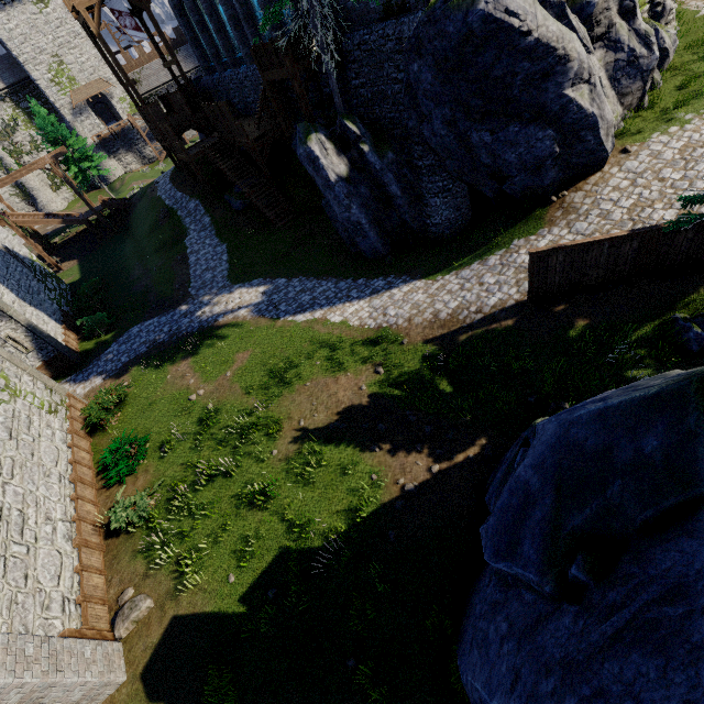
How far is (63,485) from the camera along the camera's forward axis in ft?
42.5

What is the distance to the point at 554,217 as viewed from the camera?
505 inches

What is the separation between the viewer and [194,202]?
27906 mm

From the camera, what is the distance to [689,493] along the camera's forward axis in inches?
152

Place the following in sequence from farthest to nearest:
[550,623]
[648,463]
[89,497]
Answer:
[89,497]
[550,623]
[648,463]

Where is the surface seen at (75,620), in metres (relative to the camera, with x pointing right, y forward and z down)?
(-7.59, 9.66, 7.38)

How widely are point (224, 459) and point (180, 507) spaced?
2031mm

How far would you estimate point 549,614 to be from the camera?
4.79 m

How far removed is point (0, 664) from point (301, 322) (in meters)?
13.3

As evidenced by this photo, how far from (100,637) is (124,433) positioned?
8.17m

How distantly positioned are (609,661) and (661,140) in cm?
1594

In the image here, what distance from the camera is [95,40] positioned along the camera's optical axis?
82.9ft

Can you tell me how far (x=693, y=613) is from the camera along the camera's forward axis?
3045mm

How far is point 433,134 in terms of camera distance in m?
13.1

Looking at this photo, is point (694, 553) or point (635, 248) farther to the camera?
point (635, 248)

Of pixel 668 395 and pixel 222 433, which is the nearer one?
pixel 668 395

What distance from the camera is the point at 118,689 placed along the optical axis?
356 inches

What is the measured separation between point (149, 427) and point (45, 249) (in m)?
34.1

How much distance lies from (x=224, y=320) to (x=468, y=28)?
15643mm

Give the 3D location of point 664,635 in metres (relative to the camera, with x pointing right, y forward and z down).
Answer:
(2.77, 3.12, 2.51)

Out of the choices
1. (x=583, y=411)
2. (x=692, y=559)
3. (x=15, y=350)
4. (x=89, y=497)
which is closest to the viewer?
(x=692, y=559)

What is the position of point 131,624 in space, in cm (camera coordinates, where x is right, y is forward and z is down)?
(-620, 990, 766)

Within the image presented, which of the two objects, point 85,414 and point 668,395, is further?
point 85,414
